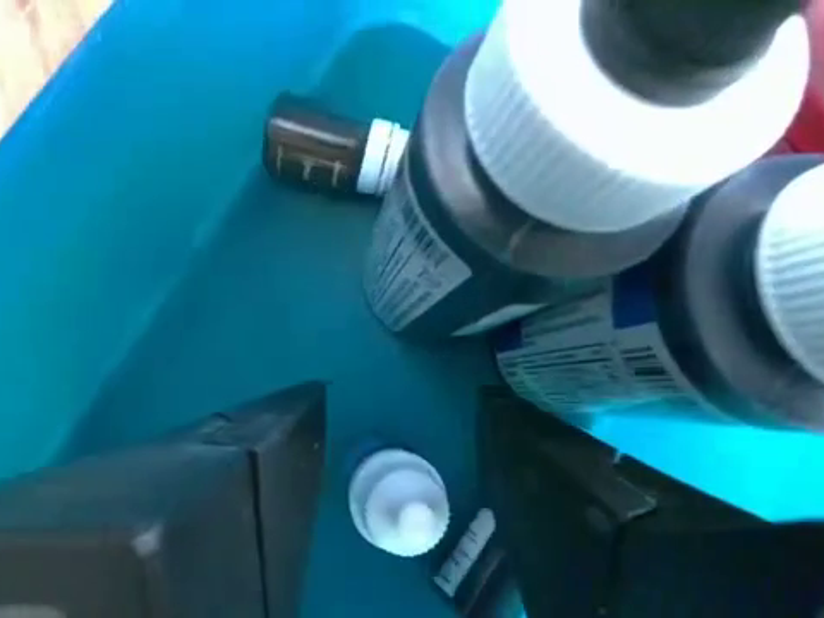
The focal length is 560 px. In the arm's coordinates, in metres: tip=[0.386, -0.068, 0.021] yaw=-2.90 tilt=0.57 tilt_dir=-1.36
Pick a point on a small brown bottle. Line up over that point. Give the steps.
Small brown bottle: pixel (328, 151)
Spot straight below the gripper: (397, 409)
Gap right in the image ≈ -0.017 m
Gap up in the image ≈ 0.057 m
Image right, in the arm's axes = (cos(yaw), sin(yaw)) = (cos(-2.90), sin(-2.90)) = (-0.971, -0.239)
Image up, in the arm's axes = (-sin(yaw), cos(yaw)) = (0.239, -0.971)
Move = gap right * image right + gap up * image up = -0.017 * (-0.971, -0.239) + 0.057 * (0.239, -0.971) = (0.030, -0.051) m
Goal = tip + move = (0.386, -0.068) + (0.030, -0.051) = (0.416, -0.119) m
Length of the move = sqrt(0.030^2 + (-0.051)^2) = 0.059 m
Already lined up (within 0.02 m)? 0.059 >= 0.02, so no
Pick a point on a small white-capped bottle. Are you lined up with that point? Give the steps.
Small white-capped bottle: pixel (397, 502)
Spot straight below the gripper: (397, 409)
Gap right in the image ≈ -0.004 m
Gap up in the image ≈ -0.017 m
Image right, in the arm's axes = (cos(yaw), sin(yaw)) = (cos(-2.90), sin(-2.90)) = (-0.971, -0.239)
Image up, in the arm's axes = (-sin(yaw), cos(yaw)) = (0.239, -0.971)
Move = gap right * image right + gap up * image up = -0.004 * (-0.971, -0.239) + (-0.017) * (0.239, -0.971) = (0.000, 0.017) m
Goal = tip + move = (0.386, -0.068) + (0.000, 0.017) = (0.386, -0.051) m
Length of the move = sqrt(0.000^2 + 0.017^2) = 0.017 m
Lined up (within 0.02 m)? 0.017 < 0.02, so yes
